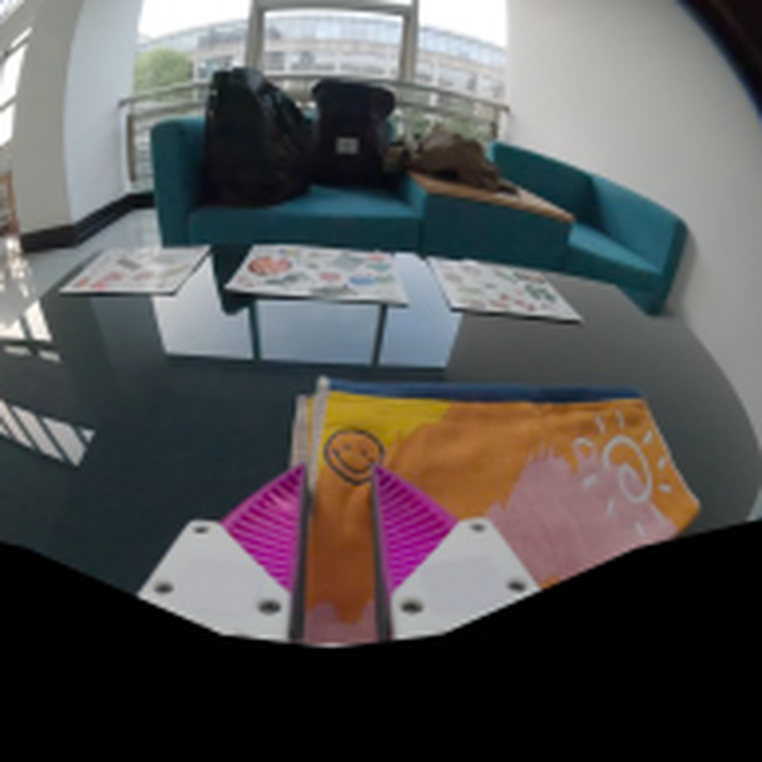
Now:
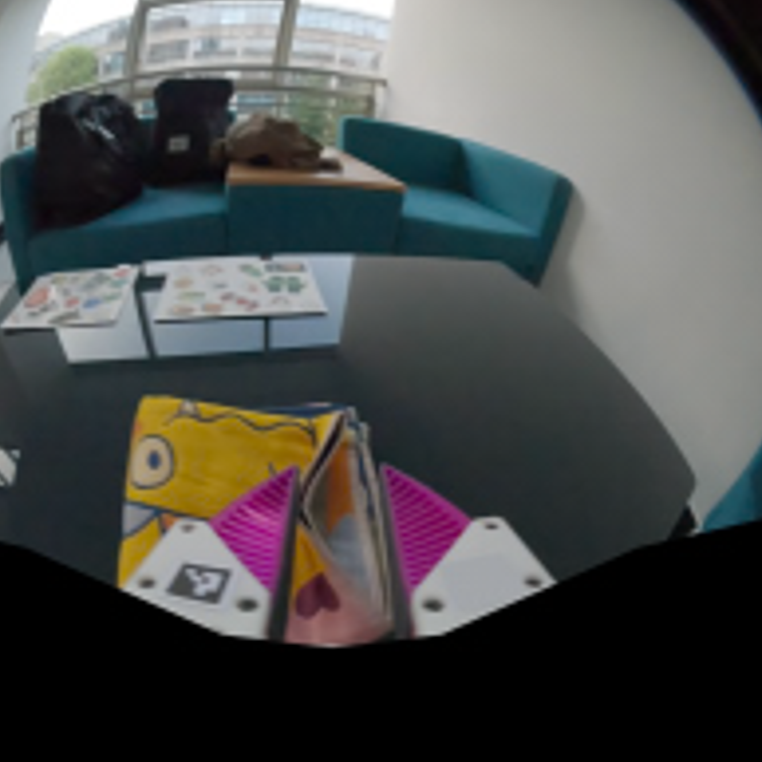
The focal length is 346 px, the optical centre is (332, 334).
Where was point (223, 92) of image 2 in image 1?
[387, 102]
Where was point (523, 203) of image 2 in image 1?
[648, 241]
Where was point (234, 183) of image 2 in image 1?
[430, 191]
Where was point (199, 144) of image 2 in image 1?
[368, 149]
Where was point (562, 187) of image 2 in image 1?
[680, 230]
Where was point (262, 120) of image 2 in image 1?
[450, 135]
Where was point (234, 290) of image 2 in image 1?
[501, 289]
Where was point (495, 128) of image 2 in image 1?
[620, 166]
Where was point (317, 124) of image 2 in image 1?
hidden
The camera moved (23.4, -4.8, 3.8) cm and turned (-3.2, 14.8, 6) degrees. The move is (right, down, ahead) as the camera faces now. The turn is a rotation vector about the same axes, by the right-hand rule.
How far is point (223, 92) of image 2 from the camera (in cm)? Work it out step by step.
Match in image 1: (387, 102)
Lens distortion: too large to triangulate
Estimated depth: about 98.6 cm
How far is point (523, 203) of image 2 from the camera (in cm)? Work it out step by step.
Match in image 1: (648, 241)
Lens distortion: too large to triangulate
Estimated depth: about 111.0 cm
